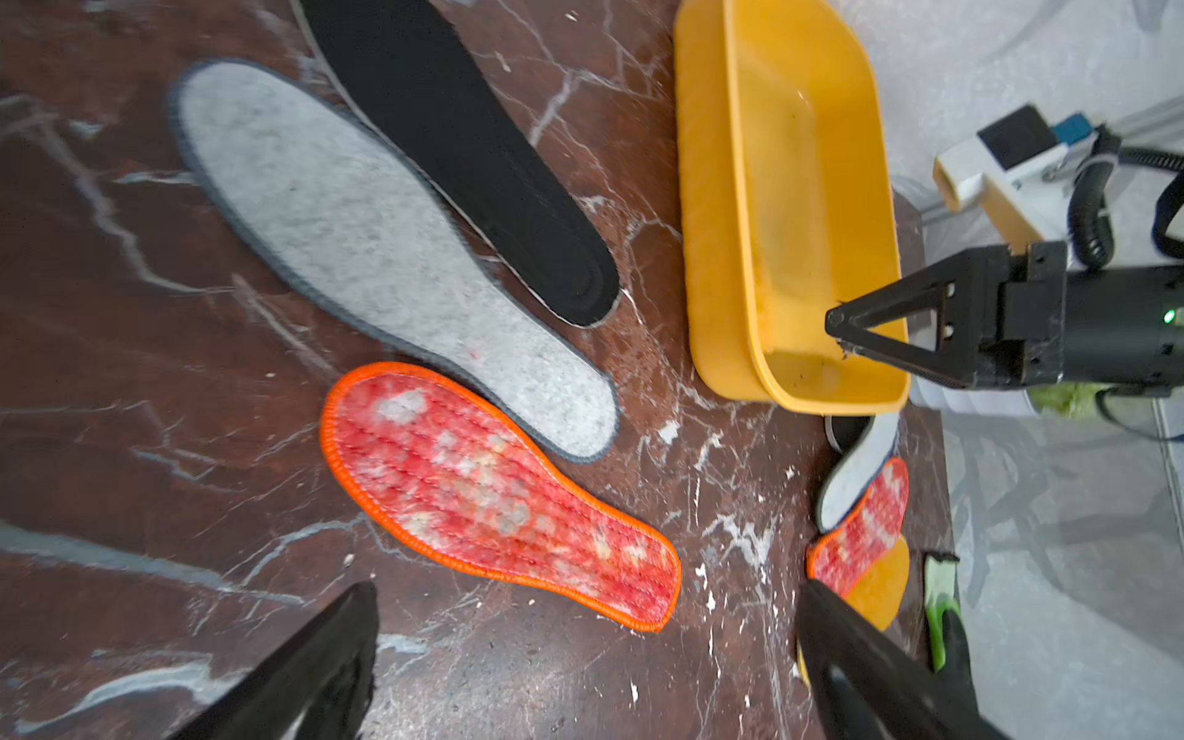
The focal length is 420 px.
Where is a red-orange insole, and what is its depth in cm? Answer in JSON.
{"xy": [499, 493], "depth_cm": 22.3}
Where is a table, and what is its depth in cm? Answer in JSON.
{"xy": [129, 384], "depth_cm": 15.5}
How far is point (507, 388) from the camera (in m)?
0.23
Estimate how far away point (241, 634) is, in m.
0.16
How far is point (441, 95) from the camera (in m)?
0.23
